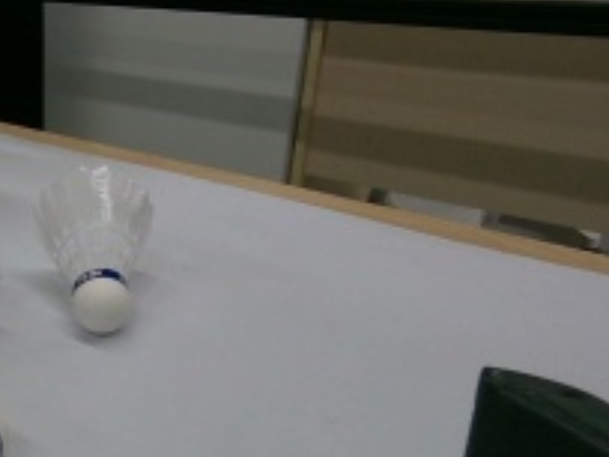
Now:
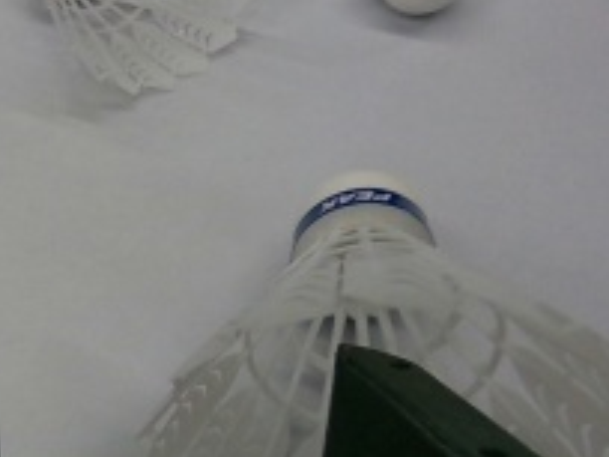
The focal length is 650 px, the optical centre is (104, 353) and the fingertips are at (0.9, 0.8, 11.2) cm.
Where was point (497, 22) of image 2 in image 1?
[144, 343]
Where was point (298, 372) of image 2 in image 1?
out of view
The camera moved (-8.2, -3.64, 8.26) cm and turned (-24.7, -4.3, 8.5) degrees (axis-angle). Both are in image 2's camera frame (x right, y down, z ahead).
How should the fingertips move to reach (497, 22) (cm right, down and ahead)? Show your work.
In image 1: (144, 343)
Lens distortion: small
Without the rotation = (144, 343) rotated by (24.7, 4.3, -8.5) degrees = (176, 31)
Shift in x = 176 − 497 = -321 px
Pixels from centre = 176 − 104 = 72 px
Depth = (focal length × move right − pixels from centre × move ahead) ÷ shift = (650 × (-8.2) − 72 × 8.26) ÷ (-321) = (-5330 − 594.72) ÷ (-321) = -5924.72 ÷ (-321) = 18.5 cm
Right of the camera ≈ 11.3 cm
Down from the camera ≈ -9.6 cm
From the fingertips = (right, down, depth) − fingertips = (11.3, -9.6, 18.5) − (0.9, 0.8, 11.2) = (10.4, -10.4, 7.3) cm
Between the fingers? no
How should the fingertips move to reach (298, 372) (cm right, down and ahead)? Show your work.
In image 1: out of view, so can't triangulate
Estimated depth ≈ 12.4 cm
Right of the camera = (x − centre x) × depth ÷ focal length = (298 − 104) × 12.4 ÷ 650 = 3.7 cm
Down from the camera = (y − centre y) × depth ÷ focal length = (372 − 353) × 12.4 ÷ 650 = 0.4 cm
From the fingertips = (right, down, depth) − fingertips = (3.7, 0.4, 12.4) − (0.9, 0.8, 11.2) = (2.8, -0.4, 1.2) cm
Between the fingers? maybe
